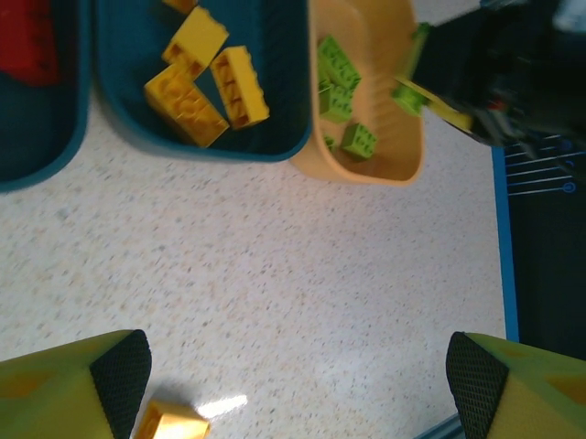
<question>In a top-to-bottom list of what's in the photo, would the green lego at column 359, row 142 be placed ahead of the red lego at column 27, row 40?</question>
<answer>No.</answer>
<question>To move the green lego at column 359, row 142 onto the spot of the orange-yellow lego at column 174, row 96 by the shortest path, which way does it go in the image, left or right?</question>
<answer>Left.</answer>
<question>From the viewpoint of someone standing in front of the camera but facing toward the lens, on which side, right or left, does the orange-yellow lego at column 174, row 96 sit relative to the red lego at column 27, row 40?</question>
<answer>Left.</answer>
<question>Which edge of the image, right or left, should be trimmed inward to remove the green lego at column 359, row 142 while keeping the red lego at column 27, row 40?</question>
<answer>Right.</answer>
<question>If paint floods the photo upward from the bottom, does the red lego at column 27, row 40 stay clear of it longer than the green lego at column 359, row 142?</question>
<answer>Yes.</answer>
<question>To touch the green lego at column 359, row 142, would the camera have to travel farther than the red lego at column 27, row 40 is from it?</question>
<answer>Yes.</answer>
